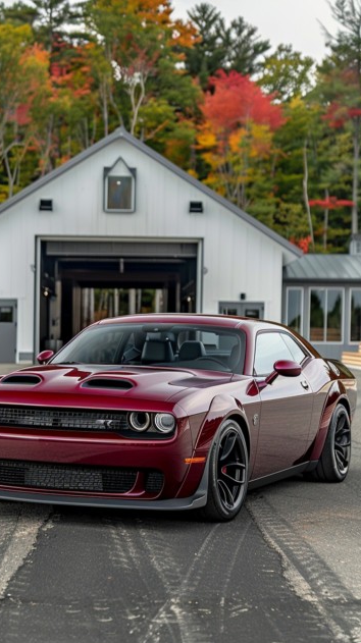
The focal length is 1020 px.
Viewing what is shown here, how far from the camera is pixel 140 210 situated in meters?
34.8

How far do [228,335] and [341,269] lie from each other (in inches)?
1295

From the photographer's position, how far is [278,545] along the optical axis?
6.03 meters

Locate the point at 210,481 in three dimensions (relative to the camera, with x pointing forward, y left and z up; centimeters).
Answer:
(642, -19, -101)

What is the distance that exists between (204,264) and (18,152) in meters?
27.3

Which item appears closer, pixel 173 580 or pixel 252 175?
pixel 173 580

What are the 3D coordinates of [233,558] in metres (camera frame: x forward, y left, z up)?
(5.63, -0.29, -1.31)

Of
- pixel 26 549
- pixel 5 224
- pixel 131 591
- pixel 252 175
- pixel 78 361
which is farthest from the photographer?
pixel 252 175

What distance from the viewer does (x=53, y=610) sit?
14.8 ft

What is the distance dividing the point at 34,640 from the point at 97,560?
1.41 m

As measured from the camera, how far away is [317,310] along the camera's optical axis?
3978 cm

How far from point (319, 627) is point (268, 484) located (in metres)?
3.82

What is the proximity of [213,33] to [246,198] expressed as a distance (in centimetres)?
1406

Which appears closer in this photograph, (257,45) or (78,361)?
(78,361)

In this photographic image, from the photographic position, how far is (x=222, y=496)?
663cm

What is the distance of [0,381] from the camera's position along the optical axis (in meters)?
6.84

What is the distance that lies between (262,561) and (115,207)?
2962 cm

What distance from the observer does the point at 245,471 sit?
689 cm

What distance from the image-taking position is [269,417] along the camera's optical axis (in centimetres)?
746

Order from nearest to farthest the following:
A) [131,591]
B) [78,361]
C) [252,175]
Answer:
[131,591]
[78,361]
[252,175]

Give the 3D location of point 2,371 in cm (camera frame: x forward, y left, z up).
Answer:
(2769, 485, -136)

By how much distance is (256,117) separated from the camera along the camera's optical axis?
195ft

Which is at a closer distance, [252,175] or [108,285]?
[108,285]
